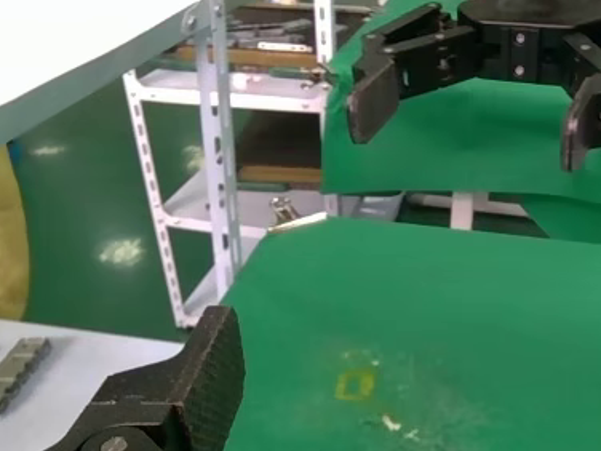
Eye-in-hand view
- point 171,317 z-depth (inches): 78.6
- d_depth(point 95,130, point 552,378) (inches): 102.9
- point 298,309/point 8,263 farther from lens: point 8,263
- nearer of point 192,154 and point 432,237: point 432,237
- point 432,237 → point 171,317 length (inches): 53.2
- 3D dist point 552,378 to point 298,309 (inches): 9.4
